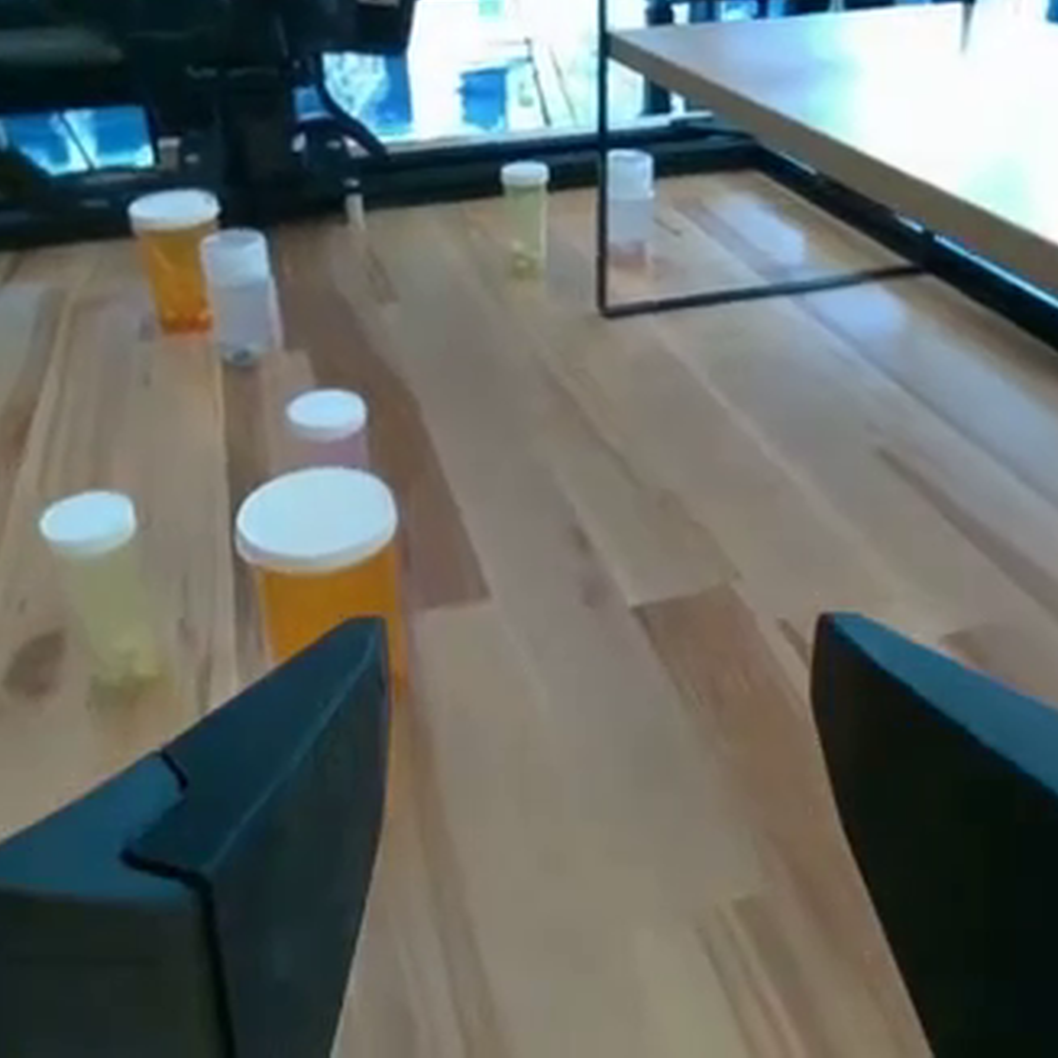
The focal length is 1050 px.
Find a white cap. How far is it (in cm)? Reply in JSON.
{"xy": [315, 525], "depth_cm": 29.0}
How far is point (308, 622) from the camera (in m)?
0.288
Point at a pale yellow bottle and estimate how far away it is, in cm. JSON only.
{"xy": [92, 522], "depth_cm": 30.4}
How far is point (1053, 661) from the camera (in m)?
0.333
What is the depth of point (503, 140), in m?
0.792
